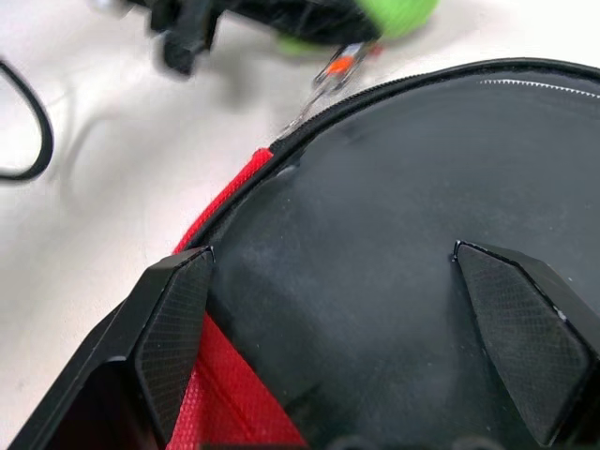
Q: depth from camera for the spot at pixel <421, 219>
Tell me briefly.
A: 4.4 in from the camera.
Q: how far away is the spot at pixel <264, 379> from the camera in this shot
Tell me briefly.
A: 3.6 in.
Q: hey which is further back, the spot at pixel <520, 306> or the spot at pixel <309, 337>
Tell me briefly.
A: The spot at pixel <309, 337> is further away.
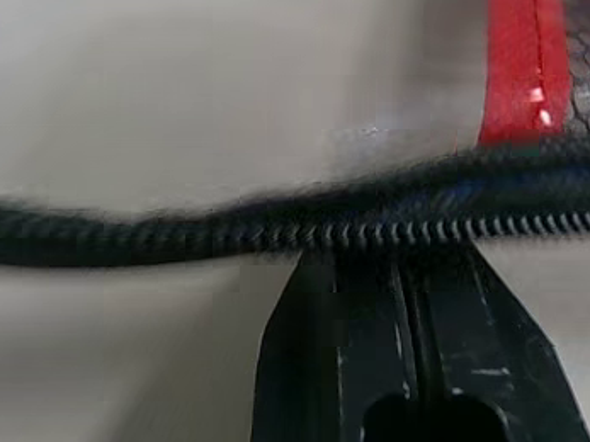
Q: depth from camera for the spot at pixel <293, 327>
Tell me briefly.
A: 2.7 in from the camera.
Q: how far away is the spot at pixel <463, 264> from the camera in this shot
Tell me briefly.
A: 2.8 in.
